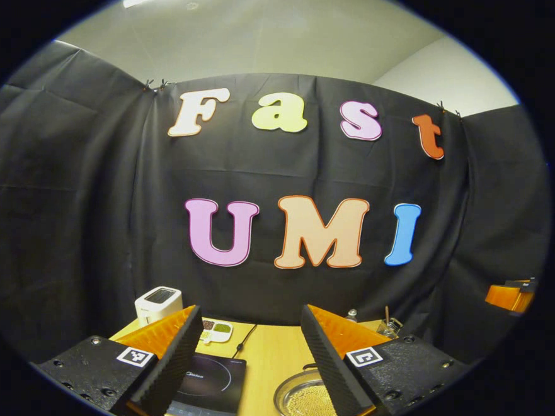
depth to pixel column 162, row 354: 0.062 m
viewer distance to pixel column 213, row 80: 0.795 m
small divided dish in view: YES
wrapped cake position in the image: Not in the image
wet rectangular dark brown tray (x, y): Wet rectangular dark brown tray not found
